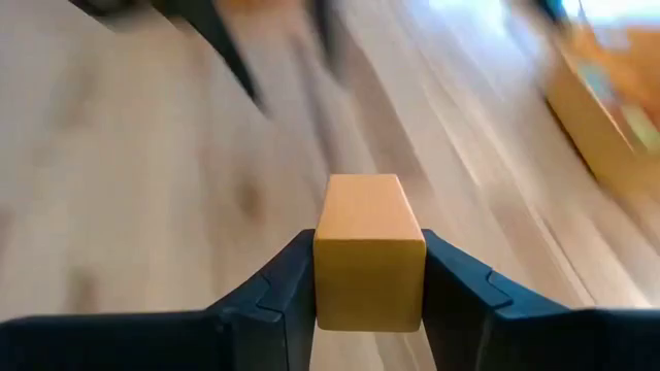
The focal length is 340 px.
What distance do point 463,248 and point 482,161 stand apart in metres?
0.103

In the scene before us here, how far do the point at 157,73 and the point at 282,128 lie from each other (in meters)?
0.135

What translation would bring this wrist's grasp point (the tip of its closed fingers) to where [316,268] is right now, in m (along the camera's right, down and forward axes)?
(-0.016, 0.002, -0.023)

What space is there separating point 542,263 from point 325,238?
253 millimetres

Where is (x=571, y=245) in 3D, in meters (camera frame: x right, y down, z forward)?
(0.199, 0.050, 0.282)

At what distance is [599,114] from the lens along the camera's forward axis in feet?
1.043

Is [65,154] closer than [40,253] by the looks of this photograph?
No

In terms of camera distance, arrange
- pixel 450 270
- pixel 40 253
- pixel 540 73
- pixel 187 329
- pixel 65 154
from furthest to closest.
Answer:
pixel 540 73 > pixel 65 154 > pixel 40 253 > pixel 450 270 > pixel 187 329

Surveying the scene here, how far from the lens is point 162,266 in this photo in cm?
21.8

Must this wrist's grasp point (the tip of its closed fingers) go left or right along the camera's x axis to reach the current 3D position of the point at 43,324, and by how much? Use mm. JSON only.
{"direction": "left", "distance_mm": 42}

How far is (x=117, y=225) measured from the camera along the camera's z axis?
22.9 centimetres

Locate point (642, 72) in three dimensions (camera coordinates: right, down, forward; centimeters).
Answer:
(35.9, -13.4, 39.0)

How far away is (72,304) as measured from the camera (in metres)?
0.197

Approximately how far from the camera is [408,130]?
331 millimetres

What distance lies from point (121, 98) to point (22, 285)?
0.551 feet

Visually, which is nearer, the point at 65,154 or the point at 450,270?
the point at 450,270

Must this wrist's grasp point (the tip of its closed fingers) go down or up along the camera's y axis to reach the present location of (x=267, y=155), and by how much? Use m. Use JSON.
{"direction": "up", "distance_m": 0.046}

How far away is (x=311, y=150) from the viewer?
0.296 meters

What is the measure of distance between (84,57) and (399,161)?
0.316 m

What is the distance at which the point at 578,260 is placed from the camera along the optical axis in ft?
0.902

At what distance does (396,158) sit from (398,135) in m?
0.030

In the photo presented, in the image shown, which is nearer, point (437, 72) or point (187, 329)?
point (187, 329)

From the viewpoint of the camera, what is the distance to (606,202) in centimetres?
31.7

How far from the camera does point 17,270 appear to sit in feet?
0.665

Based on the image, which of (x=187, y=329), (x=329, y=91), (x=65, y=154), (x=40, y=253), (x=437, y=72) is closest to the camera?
(x=187, y=329)

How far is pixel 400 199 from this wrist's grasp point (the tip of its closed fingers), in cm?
1.8

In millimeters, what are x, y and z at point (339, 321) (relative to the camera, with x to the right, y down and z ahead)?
(1, 36, 91)
